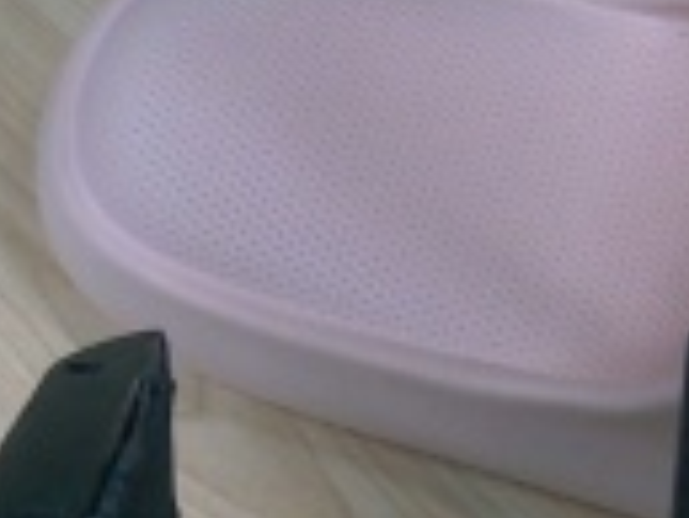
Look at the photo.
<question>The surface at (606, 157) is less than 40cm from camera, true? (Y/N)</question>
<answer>Y</answer>
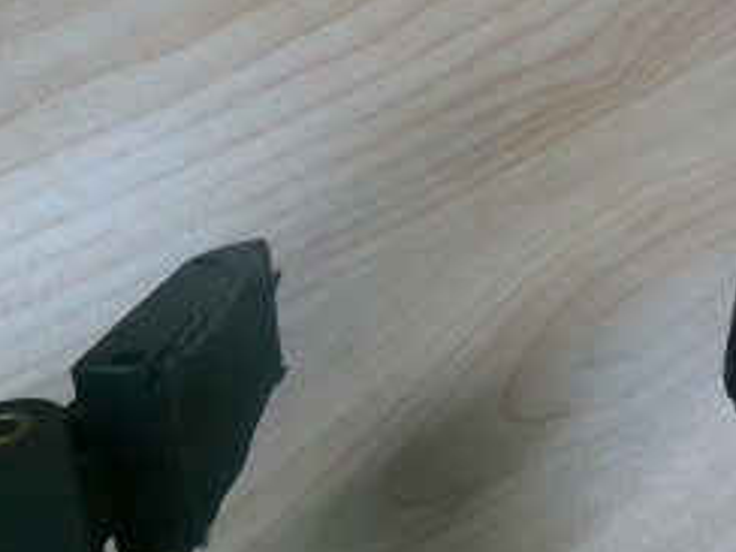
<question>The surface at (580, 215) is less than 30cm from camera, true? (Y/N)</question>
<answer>Y</answer>
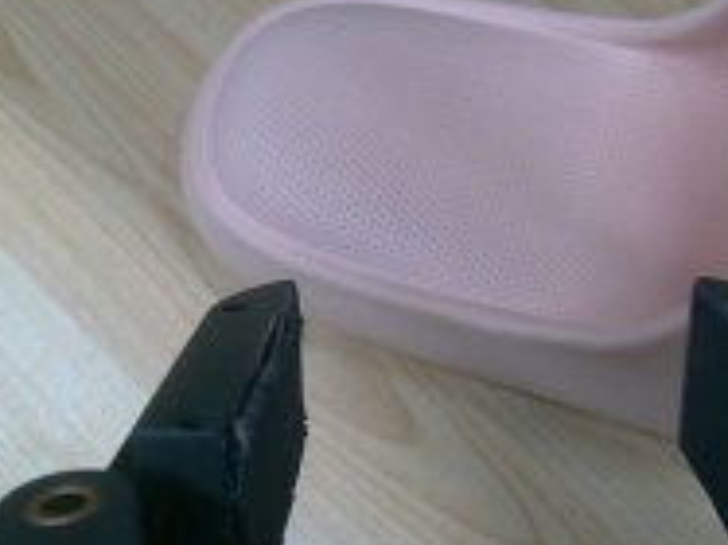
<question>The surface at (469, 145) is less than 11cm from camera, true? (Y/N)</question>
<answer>N</answer>
